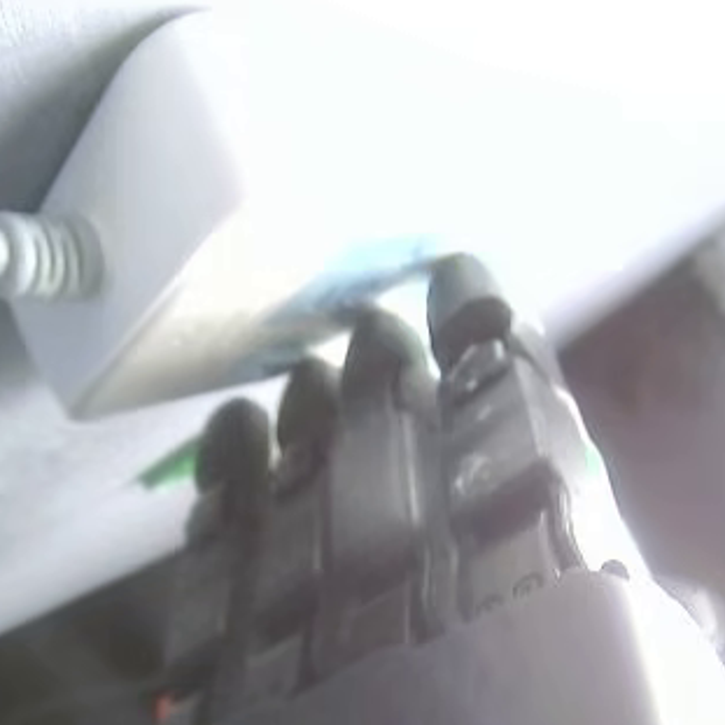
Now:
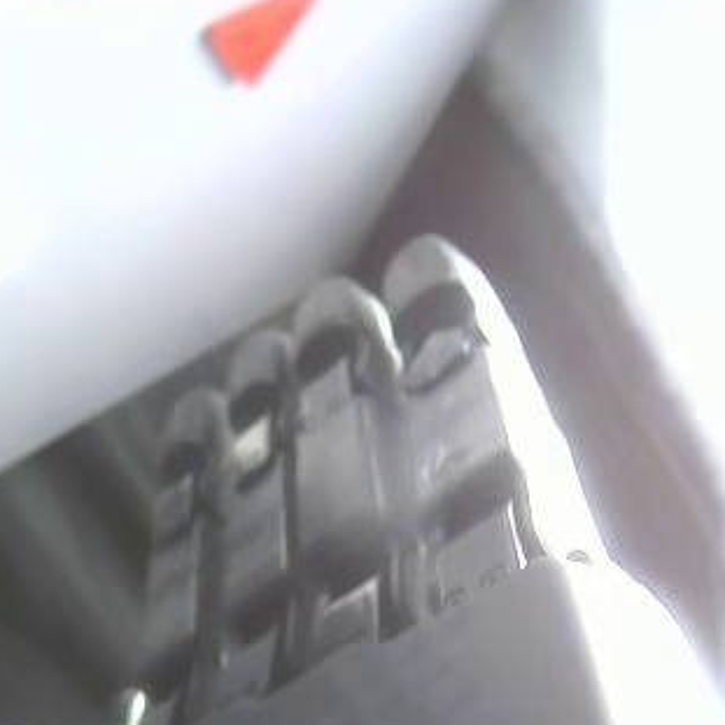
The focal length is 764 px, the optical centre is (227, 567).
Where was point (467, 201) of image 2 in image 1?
[658, 360]
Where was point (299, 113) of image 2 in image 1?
[535, 309]
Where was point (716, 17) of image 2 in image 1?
out of view
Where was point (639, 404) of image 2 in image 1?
out of view
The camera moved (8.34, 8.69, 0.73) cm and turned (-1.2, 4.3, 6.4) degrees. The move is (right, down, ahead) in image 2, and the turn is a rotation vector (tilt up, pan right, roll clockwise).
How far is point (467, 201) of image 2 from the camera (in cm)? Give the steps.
In image 1: (658, 360)
Lens distortion: small
Corrected for the turn = (658, 360) rotated by (1.2, -4.3, -6.4) degrees = (563, 308)
Parallax in y = 308 - 201 = 107 px
Pixels from centre = 308 - 567 = -259 px
Depth = (focal length × move down - pixels from centre × move ahead) / parallax = (764 × 8.69 - (-259) × 0.73) / 107 = (6639.16 - (-189.07)) / 107 = 6828.23 / 107 = 63.8 cm
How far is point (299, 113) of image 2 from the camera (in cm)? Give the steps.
In image 1: (535, 309)
Lens distortion: small
Corrected for the turn = (535, 309) rotated by (1.2, -4.3, -6.4) degrees = (442, 269)
Parallax in y = 269 - 113 = 156 px
Pixels from centre = 269 - 567 = -298 px
Depth = (focal length × move down - pixels from centre × move ahead) / parallax = (764 × 8.69 - (-298) × 0.73) / 156 = (6639.16 - (-217.54)) / 156 = 6856.7 / 156 = 44.0 cm
